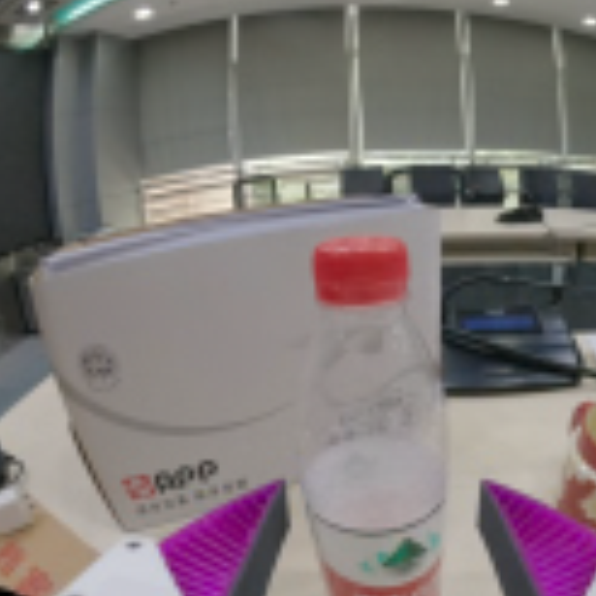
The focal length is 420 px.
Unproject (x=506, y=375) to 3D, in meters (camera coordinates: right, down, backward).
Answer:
(0.231, 0.086, -0.427)

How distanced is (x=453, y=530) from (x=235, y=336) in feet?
0.687

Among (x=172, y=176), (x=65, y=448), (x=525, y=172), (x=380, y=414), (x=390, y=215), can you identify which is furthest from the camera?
(x=172, y=176)

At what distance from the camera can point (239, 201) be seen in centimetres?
487.2

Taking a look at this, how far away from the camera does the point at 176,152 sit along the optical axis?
4894 mm

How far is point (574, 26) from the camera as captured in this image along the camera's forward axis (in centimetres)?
373.0

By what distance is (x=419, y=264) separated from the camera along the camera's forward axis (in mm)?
318

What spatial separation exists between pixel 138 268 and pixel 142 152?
5.366 metres

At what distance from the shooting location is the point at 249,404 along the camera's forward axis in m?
0.299

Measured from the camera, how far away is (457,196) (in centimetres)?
444.9

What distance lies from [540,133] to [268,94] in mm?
3411

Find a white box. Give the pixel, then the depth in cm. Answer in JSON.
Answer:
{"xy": [172, 380], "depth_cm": 27.4}

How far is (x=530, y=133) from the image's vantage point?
4.486m

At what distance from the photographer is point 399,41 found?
14.117 feet

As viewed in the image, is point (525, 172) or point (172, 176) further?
point (172, 176)

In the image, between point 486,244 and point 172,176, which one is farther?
point 172,176

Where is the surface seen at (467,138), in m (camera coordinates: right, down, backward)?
(1.963, -1.989, -4.594)

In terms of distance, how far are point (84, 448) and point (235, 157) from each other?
16.357 ft

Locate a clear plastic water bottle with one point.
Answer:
(370, 443)
